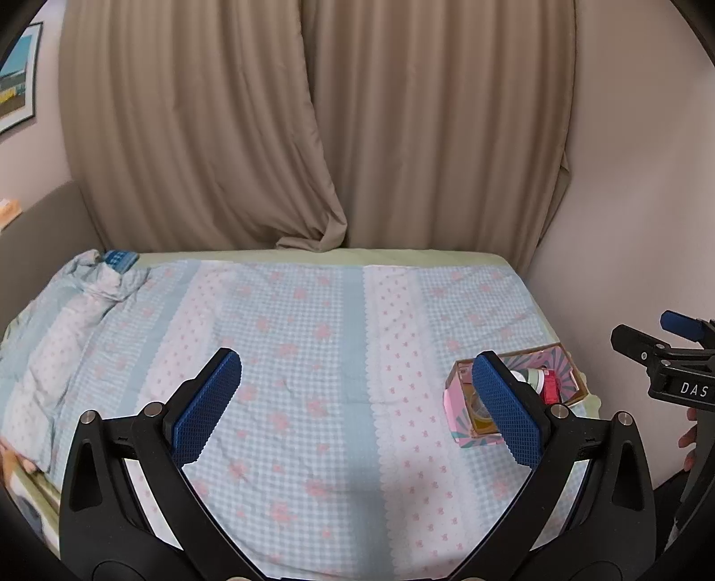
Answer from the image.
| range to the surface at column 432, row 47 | 607 mm |
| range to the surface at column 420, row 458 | 448 mm |
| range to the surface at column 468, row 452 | 445 mm |
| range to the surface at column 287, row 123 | 760 mm |
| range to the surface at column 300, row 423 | 505 mm |
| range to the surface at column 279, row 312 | 756 mm |
